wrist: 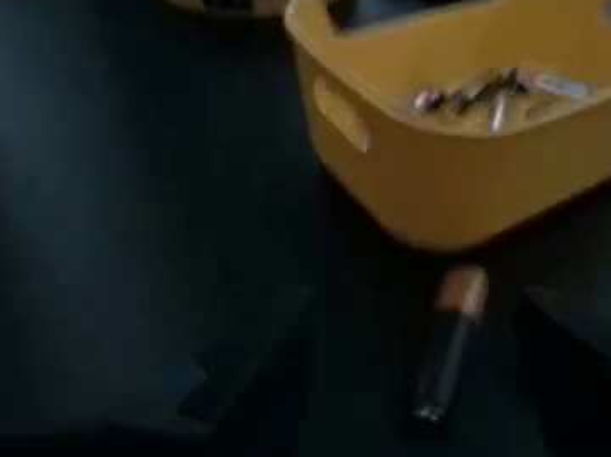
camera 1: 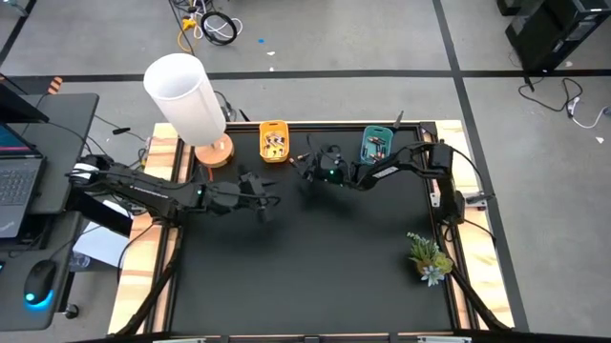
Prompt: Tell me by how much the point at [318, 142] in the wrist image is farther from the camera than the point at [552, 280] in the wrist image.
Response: Just about 1 inch.

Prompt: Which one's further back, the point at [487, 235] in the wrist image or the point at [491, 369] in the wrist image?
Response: the point at [487, 235] in the wrist image

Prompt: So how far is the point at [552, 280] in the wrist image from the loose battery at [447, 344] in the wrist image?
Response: It comes to 2 inches.

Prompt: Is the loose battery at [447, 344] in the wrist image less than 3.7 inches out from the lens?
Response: nope

